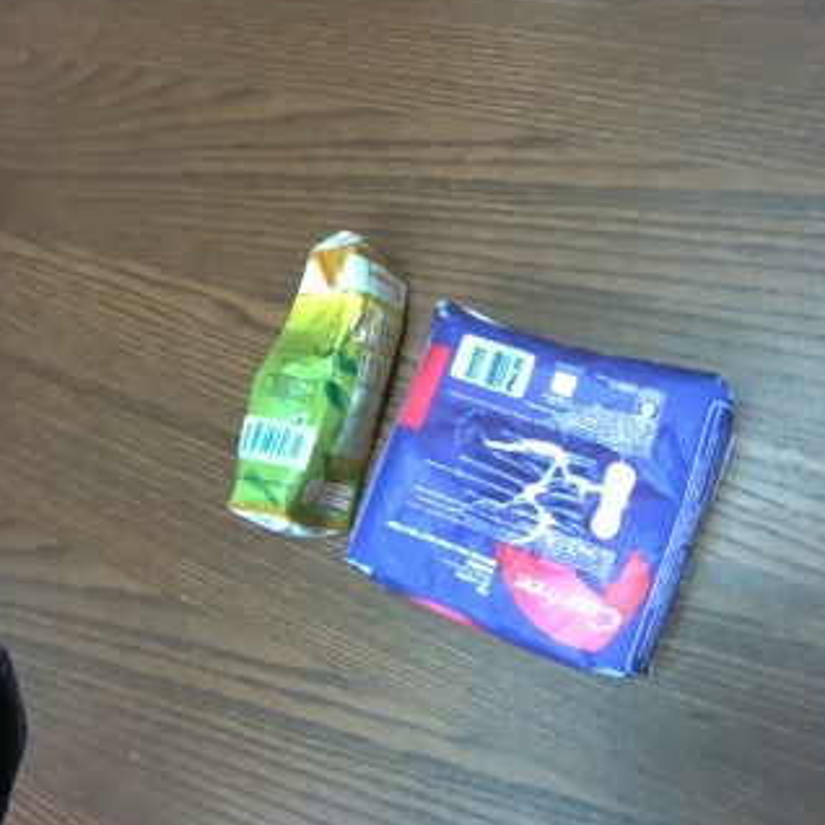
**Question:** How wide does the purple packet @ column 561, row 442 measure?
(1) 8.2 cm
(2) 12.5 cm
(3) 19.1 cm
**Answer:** 2

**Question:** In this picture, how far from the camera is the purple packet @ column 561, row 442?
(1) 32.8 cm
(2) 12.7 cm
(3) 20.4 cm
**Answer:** 1

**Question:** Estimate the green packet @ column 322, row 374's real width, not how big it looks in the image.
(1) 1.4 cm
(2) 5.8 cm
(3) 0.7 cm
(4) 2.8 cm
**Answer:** 2

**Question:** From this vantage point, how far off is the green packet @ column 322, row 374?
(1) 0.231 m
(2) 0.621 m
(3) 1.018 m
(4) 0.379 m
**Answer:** 4

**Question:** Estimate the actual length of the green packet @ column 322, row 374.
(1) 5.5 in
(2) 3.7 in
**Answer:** 1

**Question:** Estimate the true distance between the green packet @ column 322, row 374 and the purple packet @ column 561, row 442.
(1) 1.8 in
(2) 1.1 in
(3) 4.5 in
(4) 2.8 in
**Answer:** 3

